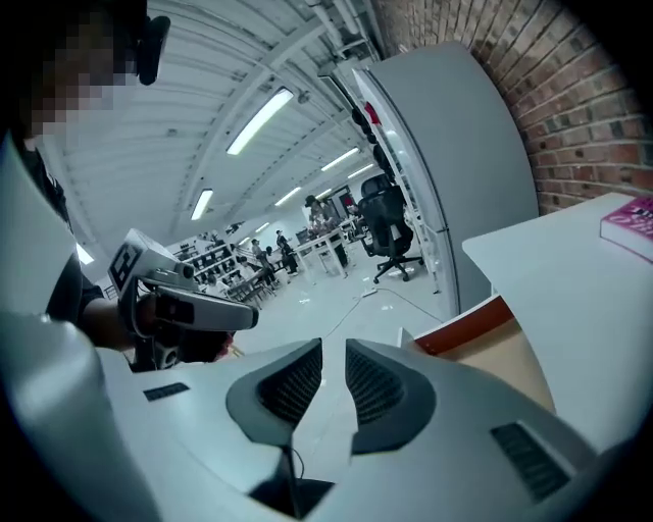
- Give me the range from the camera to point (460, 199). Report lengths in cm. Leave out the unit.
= 50.7
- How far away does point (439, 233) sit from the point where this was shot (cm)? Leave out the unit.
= 60.4
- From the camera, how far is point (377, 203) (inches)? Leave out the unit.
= 58.2
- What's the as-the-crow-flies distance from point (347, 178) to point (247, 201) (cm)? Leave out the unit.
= 288.1
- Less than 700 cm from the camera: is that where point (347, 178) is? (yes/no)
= Yes
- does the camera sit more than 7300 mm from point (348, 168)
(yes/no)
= No
